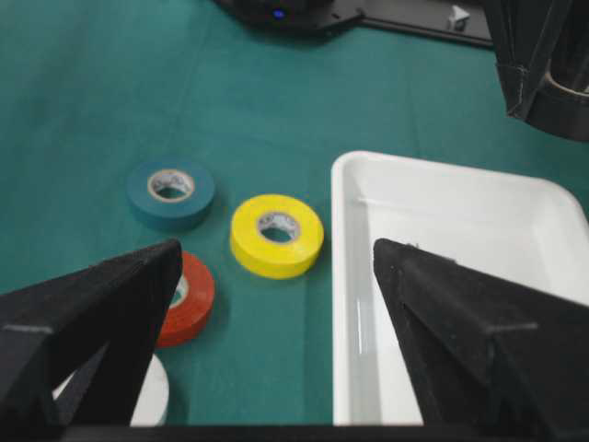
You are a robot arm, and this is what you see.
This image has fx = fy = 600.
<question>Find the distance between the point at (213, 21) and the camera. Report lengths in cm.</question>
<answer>It's roughly 68 cm from the lens.</answer>
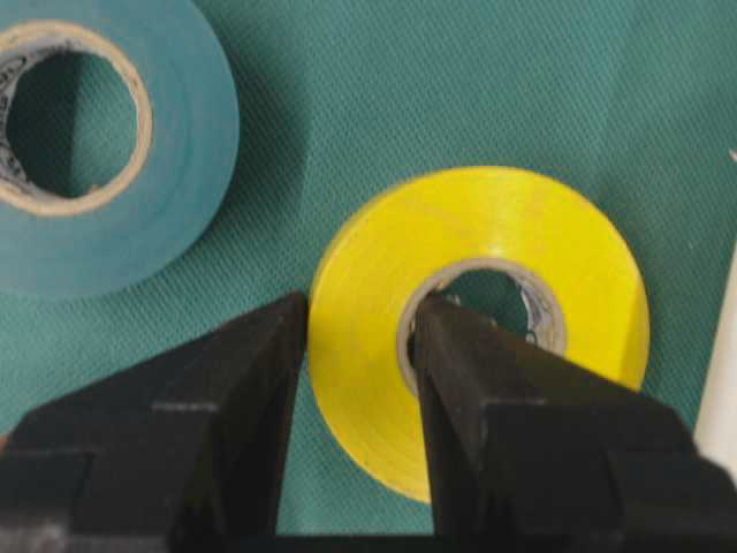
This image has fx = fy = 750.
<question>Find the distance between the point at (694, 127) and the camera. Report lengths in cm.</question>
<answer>It's roughly 17 cm from the lens.</answer>
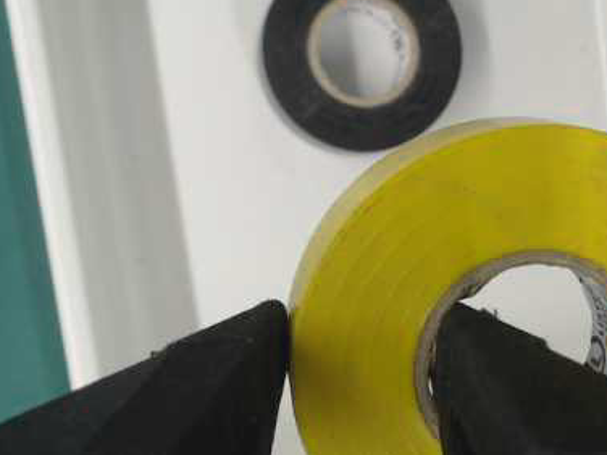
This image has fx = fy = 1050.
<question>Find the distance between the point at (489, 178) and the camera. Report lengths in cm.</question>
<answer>It's roughly 14 cm from the lens.</answer>
